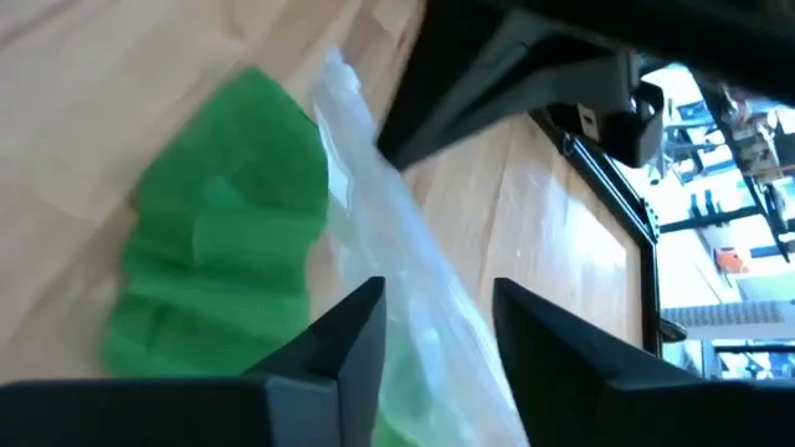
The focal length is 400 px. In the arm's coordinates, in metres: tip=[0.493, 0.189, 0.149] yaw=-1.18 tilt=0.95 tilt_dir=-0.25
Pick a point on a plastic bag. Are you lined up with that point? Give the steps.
Plastic bag: at (445, 399)
Spot straight below the gripper: (248, 329)
Offset right in the picture ≈ 0.151 m
Offset up in the picture ≈ -0.041 m
Picture right, in the arm's axes = (cos(yaw), sin(yaw)) = (cos(-1.18), sin(-1.18)) = (0.381, -0.925)
Picture up, in the arm's axes = (-sin(yaw), cos(yaw)) = (0.925, 0.381)
Move = offset right × picture right + offset up × picture up = 0.151 × (0.381, -0.925) + (-0.041) × (0.925, 0.381) = (0.020, -0.155) m
New position = tip + move = (0.493, 0.189) + (0.020, -0.155) = (0.513, 0.034) m
Distance to move = √(0.020² + (-0.155)²) = 0.156 m
Lined up (within 0.02 m)? 0.156 ≥ 0.02, so no
